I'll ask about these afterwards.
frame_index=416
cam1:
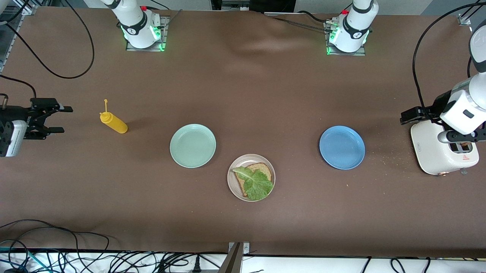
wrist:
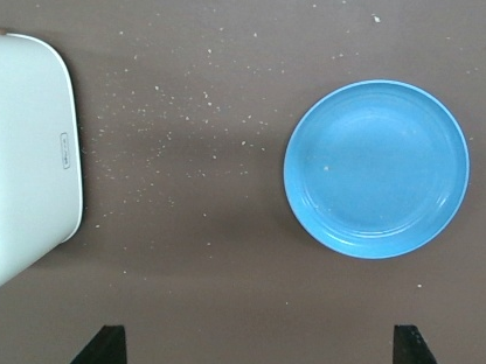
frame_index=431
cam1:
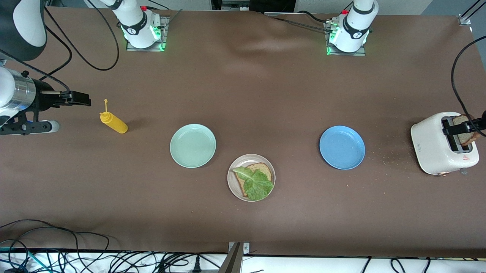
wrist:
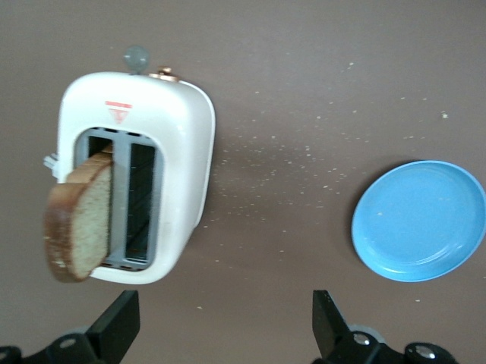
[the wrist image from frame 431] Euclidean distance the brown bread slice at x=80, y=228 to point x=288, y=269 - 0.344 m
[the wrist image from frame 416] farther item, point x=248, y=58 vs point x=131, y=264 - point x=131, y=264
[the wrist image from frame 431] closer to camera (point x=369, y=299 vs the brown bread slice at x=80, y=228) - the brown bread slice at x=80, y=228
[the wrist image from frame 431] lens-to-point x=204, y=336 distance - 0.541 m
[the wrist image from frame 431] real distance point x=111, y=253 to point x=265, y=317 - 0.320 m
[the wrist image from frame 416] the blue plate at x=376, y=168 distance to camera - 0.489 m
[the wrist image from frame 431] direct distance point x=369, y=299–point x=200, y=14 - 0.522 m
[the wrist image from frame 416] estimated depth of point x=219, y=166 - 0.516 m
